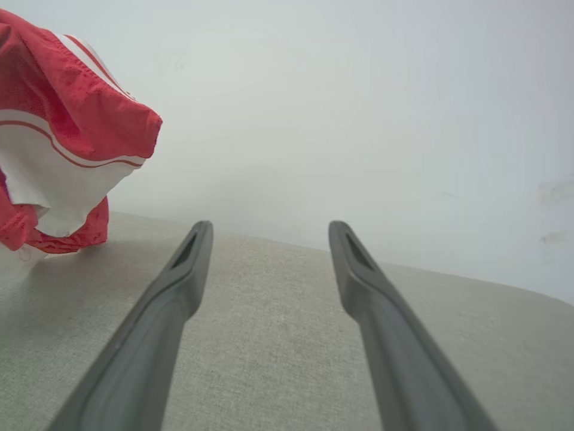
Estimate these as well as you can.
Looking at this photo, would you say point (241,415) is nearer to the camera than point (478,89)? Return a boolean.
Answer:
True
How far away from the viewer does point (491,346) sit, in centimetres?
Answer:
30.6
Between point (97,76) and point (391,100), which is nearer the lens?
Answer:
point (97,76)
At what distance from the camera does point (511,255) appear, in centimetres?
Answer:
59.1
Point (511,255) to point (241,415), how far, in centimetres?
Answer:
61.3
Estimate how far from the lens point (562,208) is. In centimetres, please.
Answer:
54.5
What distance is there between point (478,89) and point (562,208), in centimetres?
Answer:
27.2
